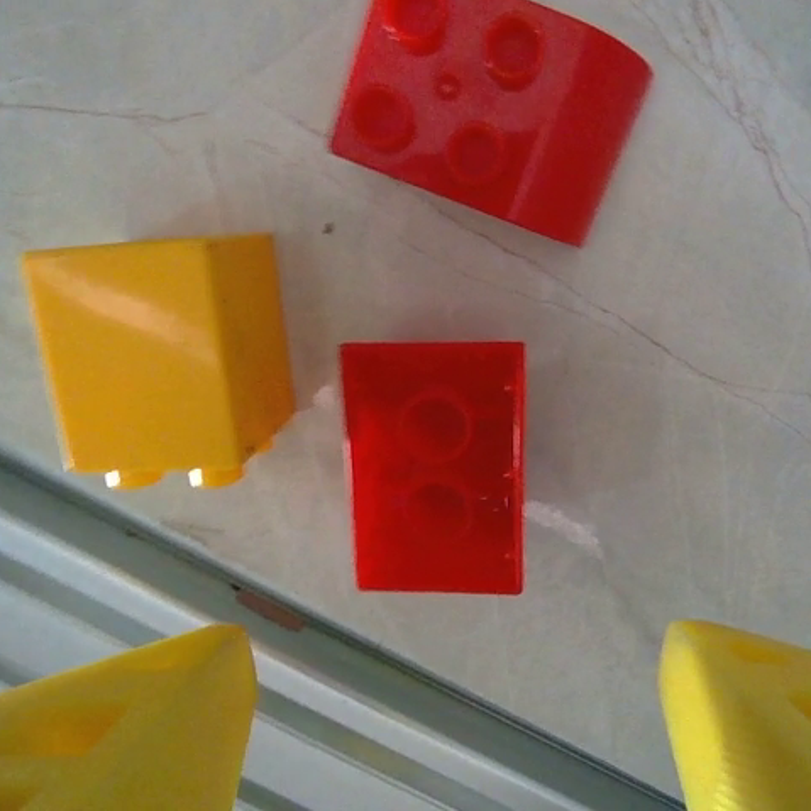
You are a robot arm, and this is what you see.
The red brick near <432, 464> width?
31 millimeters
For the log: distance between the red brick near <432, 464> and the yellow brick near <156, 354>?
49 millimeters
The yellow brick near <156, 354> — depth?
108 millimeters
